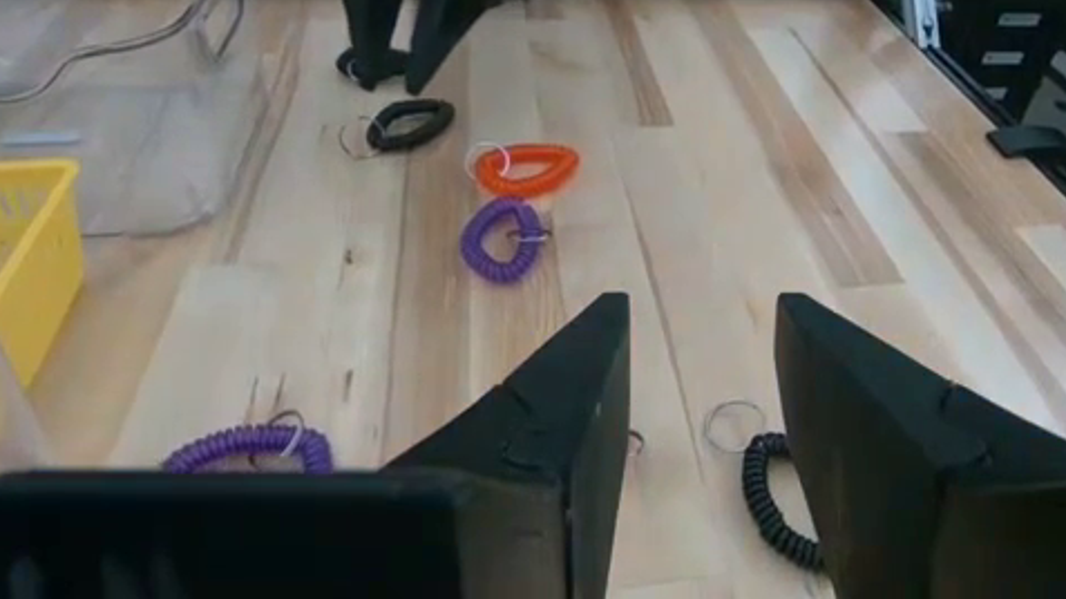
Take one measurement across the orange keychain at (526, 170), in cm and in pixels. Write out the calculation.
Physical size: about 5.7 cm
Edges: (477, 170), (575, 170)
Size in the image = 575 - 477 = 98 px
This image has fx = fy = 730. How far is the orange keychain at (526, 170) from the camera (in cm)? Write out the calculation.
Depth = focal length * physical size / size in the image = 730 * 5.7 / 98 = 42.5 cm
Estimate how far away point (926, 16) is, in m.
0.613
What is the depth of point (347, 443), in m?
0.284
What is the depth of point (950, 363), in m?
0.343
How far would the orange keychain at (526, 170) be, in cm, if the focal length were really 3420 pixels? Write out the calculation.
Depth = focal length * physical size / size in the image = 3420 * 5.7 / 98 = 198.9 cm
